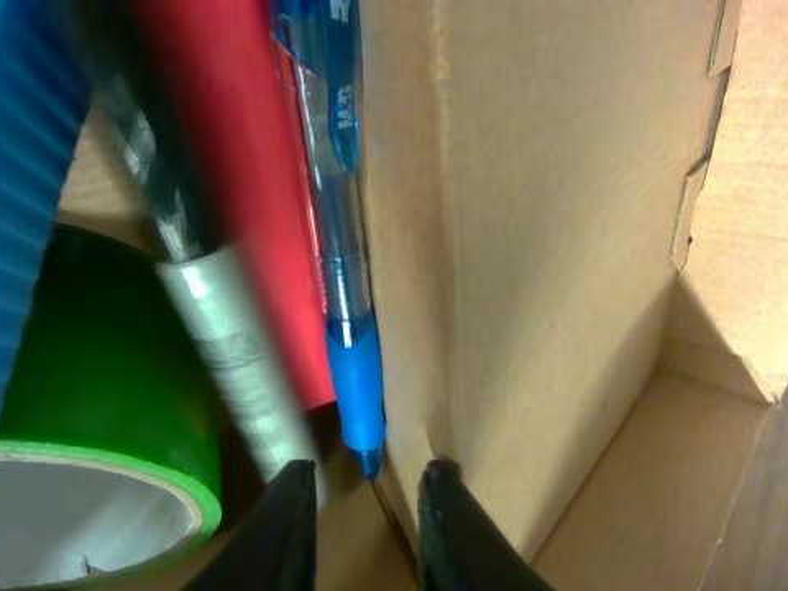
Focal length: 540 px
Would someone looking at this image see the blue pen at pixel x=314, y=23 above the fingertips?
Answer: Yep.
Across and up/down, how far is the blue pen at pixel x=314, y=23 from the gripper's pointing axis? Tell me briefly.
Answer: You'd move 0.3 inches to the left and 2.9 inches up.
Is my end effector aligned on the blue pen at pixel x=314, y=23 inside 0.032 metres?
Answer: Nope.
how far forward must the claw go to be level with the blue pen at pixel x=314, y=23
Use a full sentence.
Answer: Counting only the direction the gripper points, the blue pen at pixel x=314, y=23 is ahead of the jaw tips by 0.5 inches.
